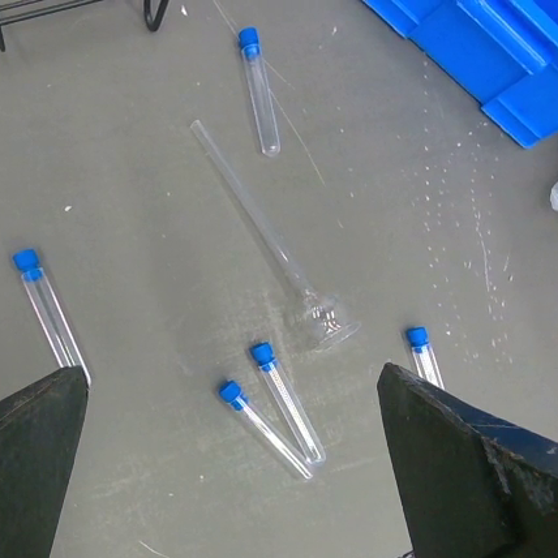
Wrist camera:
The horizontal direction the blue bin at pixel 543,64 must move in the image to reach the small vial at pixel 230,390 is left.
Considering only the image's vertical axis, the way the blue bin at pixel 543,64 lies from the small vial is up.
